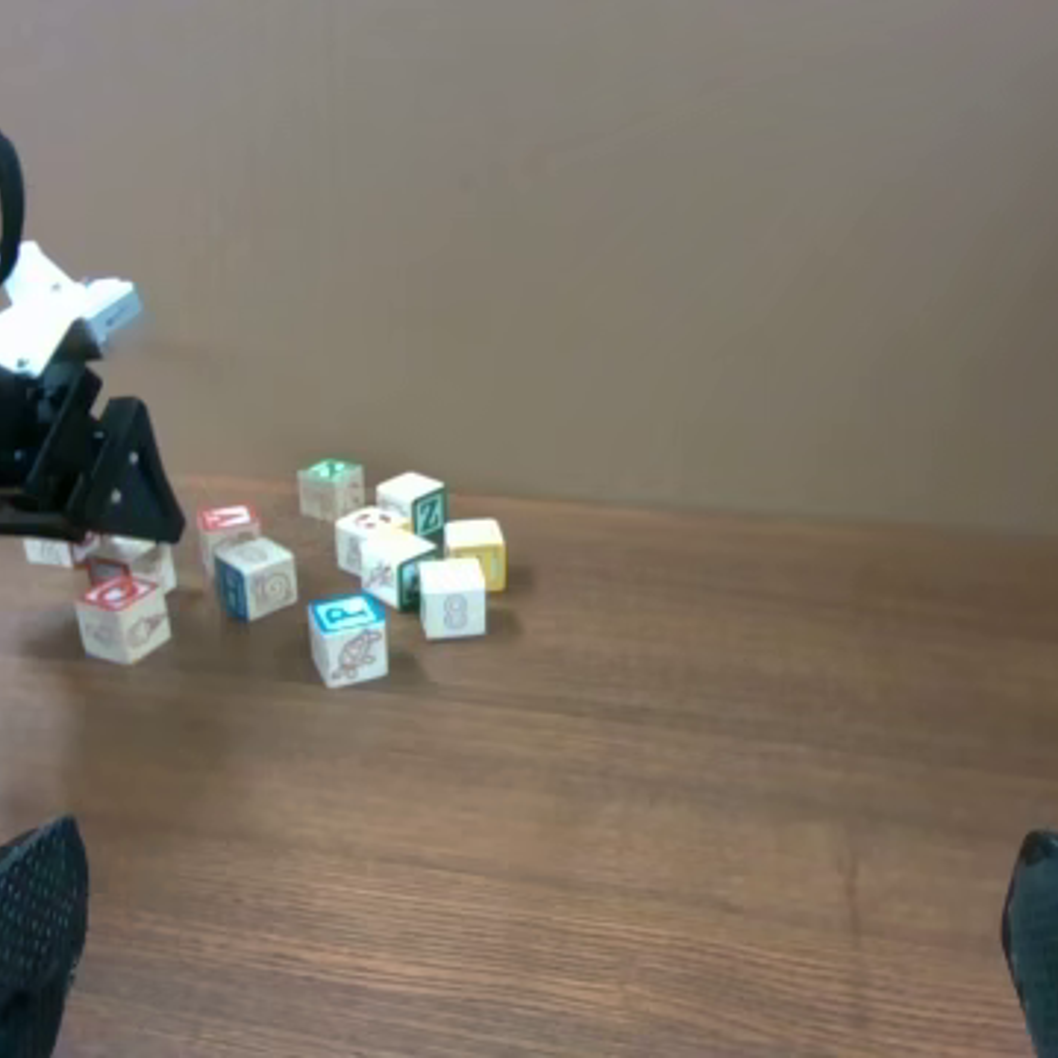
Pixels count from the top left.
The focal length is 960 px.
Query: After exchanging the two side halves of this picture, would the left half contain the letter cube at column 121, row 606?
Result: No
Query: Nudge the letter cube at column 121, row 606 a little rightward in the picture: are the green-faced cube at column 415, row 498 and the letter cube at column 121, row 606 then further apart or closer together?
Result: Closer together
